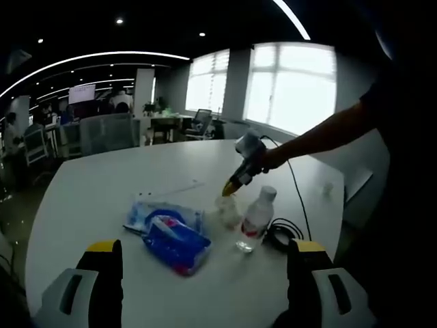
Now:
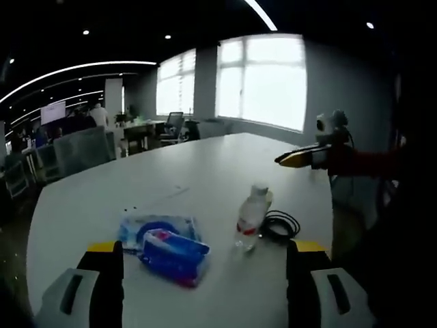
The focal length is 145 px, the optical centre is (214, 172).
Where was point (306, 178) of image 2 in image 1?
[321, 194]
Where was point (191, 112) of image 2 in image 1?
[220, 111]
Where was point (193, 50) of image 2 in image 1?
[227, 51]
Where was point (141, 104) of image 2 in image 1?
[170, 97]
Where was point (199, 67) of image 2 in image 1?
[232, 68]
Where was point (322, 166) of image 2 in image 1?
moved
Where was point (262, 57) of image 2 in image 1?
[294, 65]
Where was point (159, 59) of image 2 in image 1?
[192, 55]
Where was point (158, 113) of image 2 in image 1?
[186, 108]
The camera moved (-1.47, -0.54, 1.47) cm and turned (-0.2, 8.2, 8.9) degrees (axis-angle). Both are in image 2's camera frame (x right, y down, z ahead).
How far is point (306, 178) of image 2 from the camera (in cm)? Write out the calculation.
Match in image 1: (321, 194)
Lens distortion: too large to triangulate
Depth by eye: about 67.6 cm
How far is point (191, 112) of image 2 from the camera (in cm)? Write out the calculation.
Match in image 1: (220, 111)
Lens distortion: small
Without the rotation = (220, 111) rotated by (0.2, -8.2, -8.9) degrees = (190, 111)
Parallax in x = 190 - 191 = -1 px, too small to triangulate
Depth by eye: about 308.3 cm
